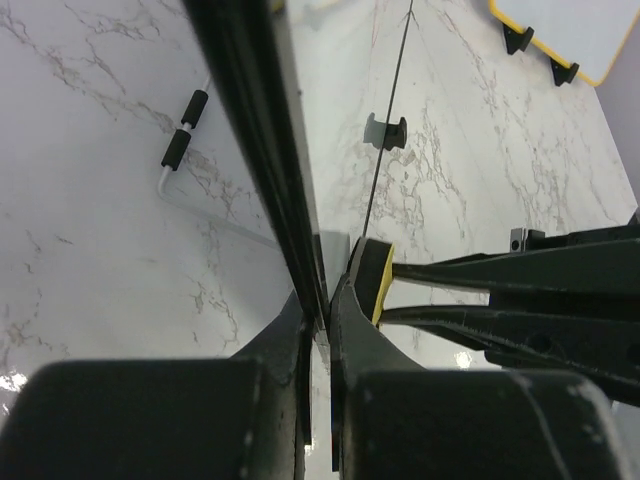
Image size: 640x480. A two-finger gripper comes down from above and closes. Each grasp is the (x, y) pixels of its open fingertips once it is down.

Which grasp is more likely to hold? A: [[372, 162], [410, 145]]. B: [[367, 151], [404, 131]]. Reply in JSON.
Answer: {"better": "B", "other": "slips"}

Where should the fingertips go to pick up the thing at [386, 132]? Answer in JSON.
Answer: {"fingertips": [[369, 119], [403, 156]]}

